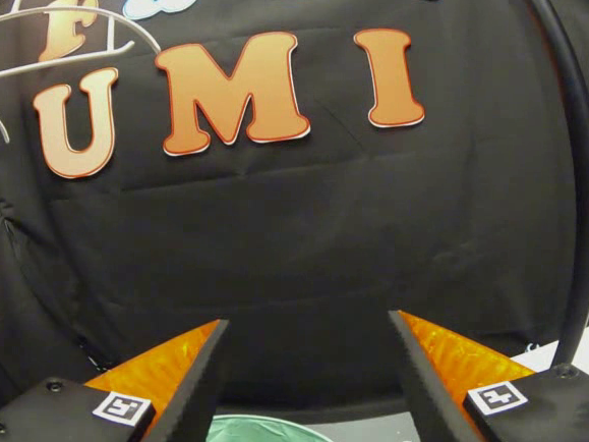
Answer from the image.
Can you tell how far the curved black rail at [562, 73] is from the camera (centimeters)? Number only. 68.2
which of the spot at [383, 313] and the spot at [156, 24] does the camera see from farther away spot at [383, 313]
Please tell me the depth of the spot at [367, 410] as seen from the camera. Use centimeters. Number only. 104.5
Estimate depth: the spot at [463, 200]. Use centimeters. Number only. 87.8
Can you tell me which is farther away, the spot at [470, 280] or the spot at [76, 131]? spot at [470, 280]
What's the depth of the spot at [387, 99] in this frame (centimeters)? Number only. 79.9
